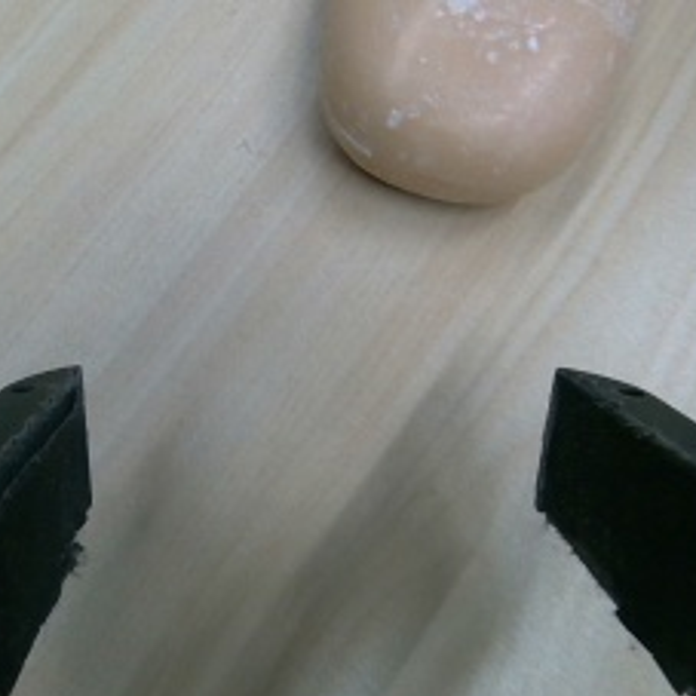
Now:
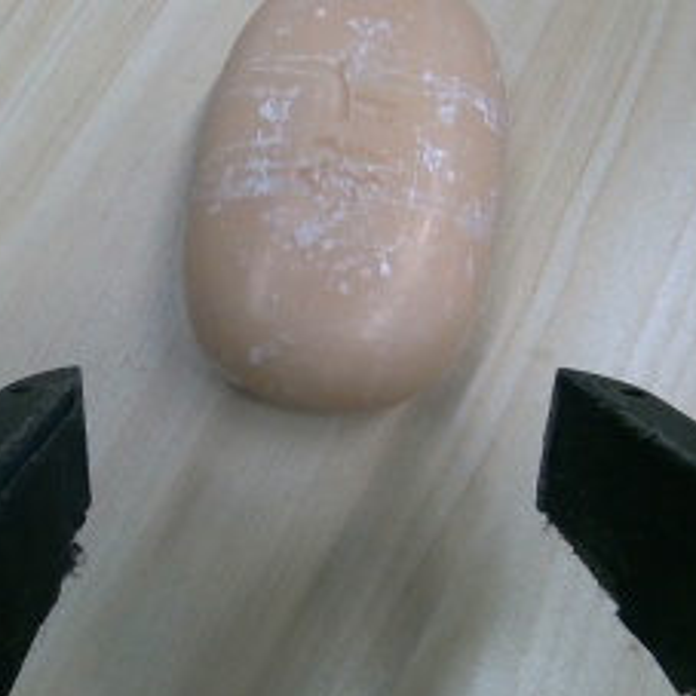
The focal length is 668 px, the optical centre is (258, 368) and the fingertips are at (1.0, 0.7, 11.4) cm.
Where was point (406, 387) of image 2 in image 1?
[536, 167]
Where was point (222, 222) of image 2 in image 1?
out of view
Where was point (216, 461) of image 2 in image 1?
[323, 245]
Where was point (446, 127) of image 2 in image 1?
out of view
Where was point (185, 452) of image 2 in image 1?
[295, 231]
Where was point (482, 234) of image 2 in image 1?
[623, 35]
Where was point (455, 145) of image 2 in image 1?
out of view
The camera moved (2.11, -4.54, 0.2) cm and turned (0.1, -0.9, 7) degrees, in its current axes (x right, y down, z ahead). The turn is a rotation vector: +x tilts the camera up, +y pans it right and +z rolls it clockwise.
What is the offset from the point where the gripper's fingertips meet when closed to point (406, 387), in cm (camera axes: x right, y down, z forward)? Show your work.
Same point in image 1: (536, 167)
Lens distortion: small
With the camera's turn undone = (536, 167) rotated by (-0.1, 0.9, -7) degrees = (521, 134)
Disparity in y = 134 - 387 = -253 px
Pixels from centre = 134 - 368 = -234 px
Depth = (focal length * move down - pixels from centre * move ahead) / disparity = (668 * (-4.54) - (-234) * 0.2) / (-253) = (-3032.72 - (-46.8)) / (-253) = -2985.92 / (-253) = 11.8 cm
Right of the camera = (x - centre x) * depth / focal length = (406 - 258) * 11.8 / 668 = 2.6 cm
Down from the camera = (y - centre y) * depth / focal length = (387 - 368) * 11.8 / 668 = 0.3 cm
Offset = (right, down, depth) - fingertips = (2.6, 0.3, 11.8) - (1.0, 0.7, 11.4) = (1.6, -0.4, 0.4) cm
Would closing now pinch that exact spot? maybe
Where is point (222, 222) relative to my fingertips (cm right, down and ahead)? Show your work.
Same point in image 1: out of view, so can't triangulate
Depth ≈ 11.9 cm
Right of the camera = (x - centre x) * depth / focal length = (222 - 258) * 11.9 / 668 = -0.6 cm
Down from the camera = (y - centre y) * depth / focal length = (222 - 368) * 11.9 / 668 = -2.6 cm
Offset = (right, down, depth) - fingertips = (-0.6, -2.6, 11.9) - (1.0, 0.7, 11.4) = (-1.6, -3.3, 0.5) cm
Would closing now pinch that exact spot? no
